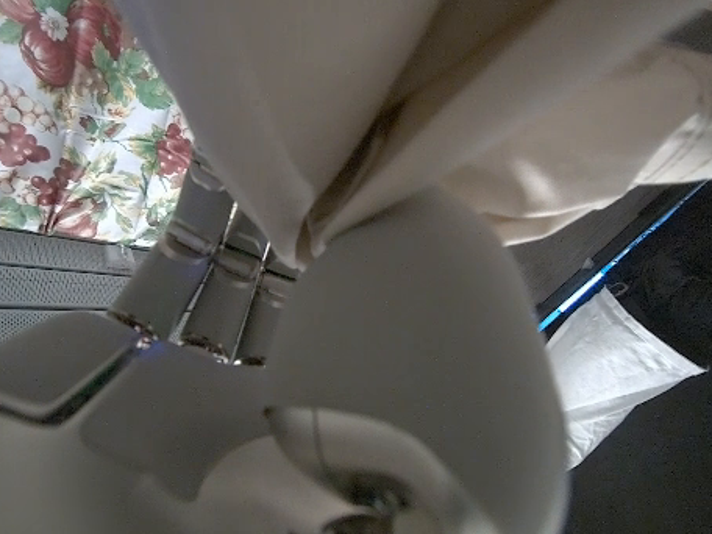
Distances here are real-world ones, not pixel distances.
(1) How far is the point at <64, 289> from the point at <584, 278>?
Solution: ~175.7 cm.
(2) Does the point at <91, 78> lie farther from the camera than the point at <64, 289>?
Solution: No.
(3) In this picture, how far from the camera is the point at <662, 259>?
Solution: ~102.9 cm.
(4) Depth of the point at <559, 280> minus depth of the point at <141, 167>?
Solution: ~110.3 cm.
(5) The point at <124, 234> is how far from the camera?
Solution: ~57.1 cm.
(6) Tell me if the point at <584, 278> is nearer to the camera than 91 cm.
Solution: No.
